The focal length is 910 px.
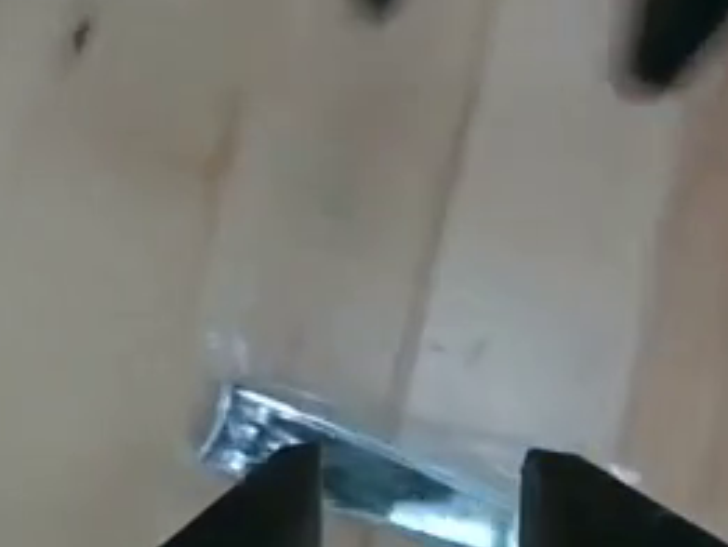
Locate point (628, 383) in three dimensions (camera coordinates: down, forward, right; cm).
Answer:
(2.2, 18.1, 5.3)

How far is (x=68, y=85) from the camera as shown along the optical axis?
0.170 meters

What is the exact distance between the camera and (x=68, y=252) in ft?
0.539

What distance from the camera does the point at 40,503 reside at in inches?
6.10

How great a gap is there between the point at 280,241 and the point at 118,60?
4.6 centimetres

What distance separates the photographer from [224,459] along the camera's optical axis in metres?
0.163

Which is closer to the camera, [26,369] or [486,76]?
[26,369]

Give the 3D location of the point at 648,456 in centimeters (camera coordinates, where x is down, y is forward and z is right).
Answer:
(3.6, 17.9, 5.6)

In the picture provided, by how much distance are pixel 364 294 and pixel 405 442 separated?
29 mm

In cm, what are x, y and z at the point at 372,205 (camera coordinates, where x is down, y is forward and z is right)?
(-1.3, 17.8, 0.1)

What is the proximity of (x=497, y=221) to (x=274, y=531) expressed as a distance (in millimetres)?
115

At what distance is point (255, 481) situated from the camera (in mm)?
91

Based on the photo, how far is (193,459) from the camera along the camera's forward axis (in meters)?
0.162

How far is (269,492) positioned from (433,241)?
0.098 metres

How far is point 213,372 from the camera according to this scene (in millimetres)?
165

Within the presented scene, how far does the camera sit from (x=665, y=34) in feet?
0.337

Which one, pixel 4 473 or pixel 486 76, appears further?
pixel 486 76

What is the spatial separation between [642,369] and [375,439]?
5.7 centimetres

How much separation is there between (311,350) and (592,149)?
7.3 centimetres

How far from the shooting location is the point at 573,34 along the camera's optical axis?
0.637ft
